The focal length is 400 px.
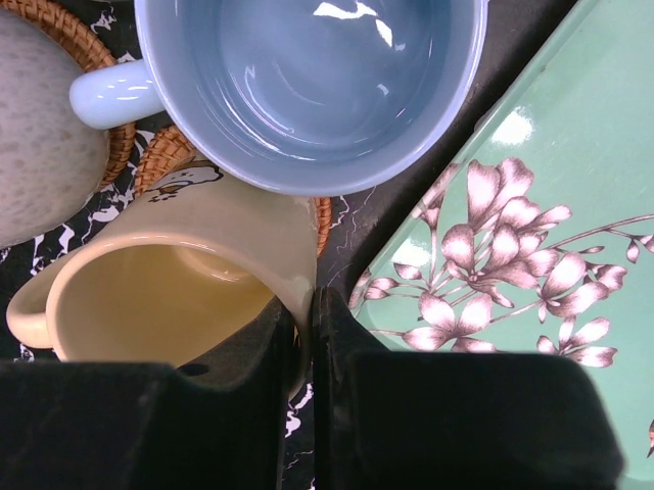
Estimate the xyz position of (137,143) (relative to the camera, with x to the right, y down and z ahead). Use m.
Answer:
(-0.101, -0.056, 0.211)

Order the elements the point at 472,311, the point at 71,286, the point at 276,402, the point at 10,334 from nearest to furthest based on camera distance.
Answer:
the point at 276,402, the point at 71,286, the point at 472,311, the point at 10,334

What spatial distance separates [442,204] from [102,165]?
0.167 metres

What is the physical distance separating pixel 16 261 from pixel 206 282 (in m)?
0.143

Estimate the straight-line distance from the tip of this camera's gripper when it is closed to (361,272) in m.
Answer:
0.092

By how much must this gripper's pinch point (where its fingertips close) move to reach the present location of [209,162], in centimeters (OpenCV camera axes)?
(-3.8, -5.0, 0.7)

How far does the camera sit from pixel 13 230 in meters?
0.147

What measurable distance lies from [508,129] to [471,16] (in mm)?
109

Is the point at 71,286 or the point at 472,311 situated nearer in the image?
the point at 71,286

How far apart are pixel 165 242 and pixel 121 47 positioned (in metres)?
0.139

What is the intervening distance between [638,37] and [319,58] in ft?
0.465

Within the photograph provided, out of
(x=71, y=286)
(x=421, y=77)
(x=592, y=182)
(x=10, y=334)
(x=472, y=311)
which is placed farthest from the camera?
(x=10, y=334)

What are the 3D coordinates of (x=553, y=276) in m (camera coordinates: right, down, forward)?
(0.128, 0.016, 0.227)

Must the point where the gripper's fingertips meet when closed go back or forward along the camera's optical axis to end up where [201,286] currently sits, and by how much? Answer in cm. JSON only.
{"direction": "forward", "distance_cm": 4.0}

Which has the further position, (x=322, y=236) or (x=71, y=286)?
(x=322, y=236)

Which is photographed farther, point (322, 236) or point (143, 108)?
point (322, 236)

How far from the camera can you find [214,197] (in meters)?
0.128

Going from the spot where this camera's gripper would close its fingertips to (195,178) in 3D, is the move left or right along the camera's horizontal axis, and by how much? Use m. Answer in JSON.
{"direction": "left", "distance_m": 0.038}

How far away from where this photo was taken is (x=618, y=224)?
212 millimetres

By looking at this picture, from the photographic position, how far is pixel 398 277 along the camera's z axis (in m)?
0.232

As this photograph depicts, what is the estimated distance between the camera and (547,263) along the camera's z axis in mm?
224

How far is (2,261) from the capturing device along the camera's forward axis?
0.245 m

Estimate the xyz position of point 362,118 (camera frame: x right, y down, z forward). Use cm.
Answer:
(1.6, -6.1, 18.9)

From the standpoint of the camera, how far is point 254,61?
0.179m

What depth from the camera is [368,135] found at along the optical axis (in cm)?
18.8

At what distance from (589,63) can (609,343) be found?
0.544ft

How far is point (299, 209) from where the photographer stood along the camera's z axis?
16.0 cm
